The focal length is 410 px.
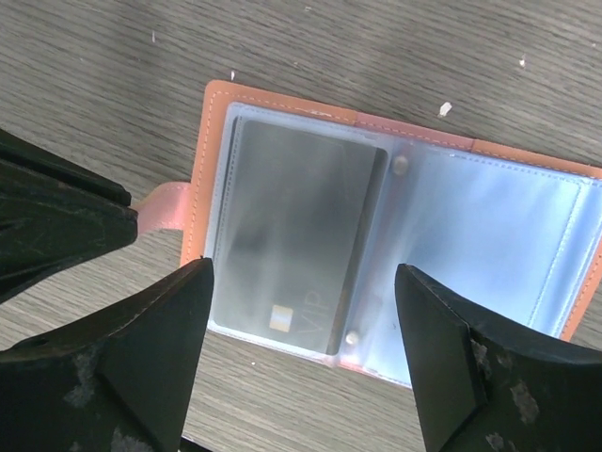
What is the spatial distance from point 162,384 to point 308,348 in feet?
0.270

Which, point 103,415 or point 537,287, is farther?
point 537,287

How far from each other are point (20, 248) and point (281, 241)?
8.6 centimetres

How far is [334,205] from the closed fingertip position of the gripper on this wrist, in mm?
29

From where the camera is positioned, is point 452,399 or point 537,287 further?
point 537,287

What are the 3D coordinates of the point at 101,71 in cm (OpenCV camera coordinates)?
(-8.1, -6.3, 16.5)

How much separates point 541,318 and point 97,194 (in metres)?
0.167

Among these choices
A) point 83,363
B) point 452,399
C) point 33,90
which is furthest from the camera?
point 33,90

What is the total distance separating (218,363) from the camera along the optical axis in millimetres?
191

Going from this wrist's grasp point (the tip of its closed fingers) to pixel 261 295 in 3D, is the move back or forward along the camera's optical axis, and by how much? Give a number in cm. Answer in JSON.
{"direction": "forward", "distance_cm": 2.1}

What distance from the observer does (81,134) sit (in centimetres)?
17.4

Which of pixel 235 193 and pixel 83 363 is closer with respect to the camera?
pixel 83 363

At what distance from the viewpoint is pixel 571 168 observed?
0.472 ft

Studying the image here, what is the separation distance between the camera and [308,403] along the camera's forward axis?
188 millimetres

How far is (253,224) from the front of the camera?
0.164 meters

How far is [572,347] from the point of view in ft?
0.245

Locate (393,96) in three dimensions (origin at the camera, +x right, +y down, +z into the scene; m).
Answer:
(0.034, -0.048, 0.149)

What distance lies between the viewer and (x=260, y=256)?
16.7 centimetres

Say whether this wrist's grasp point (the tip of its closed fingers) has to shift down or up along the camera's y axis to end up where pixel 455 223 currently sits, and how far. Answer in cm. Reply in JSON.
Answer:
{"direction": "up", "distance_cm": 1.8}

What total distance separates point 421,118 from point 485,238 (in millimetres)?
51

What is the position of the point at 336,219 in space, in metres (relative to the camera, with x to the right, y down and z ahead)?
(0.014, -0.002, 0.158)

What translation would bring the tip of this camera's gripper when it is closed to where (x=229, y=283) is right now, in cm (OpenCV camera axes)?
(-3.0, 0.7, 2.2)

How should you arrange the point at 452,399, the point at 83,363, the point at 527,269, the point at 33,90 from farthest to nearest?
the point at 33,90, the point at 527,269, the point at 452,399, the point at 83,363

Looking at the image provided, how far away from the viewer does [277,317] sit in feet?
0.565

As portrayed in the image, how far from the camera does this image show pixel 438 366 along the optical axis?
101 mm

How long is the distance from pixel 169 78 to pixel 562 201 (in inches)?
6.12

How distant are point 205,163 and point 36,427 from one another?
0.120 metres
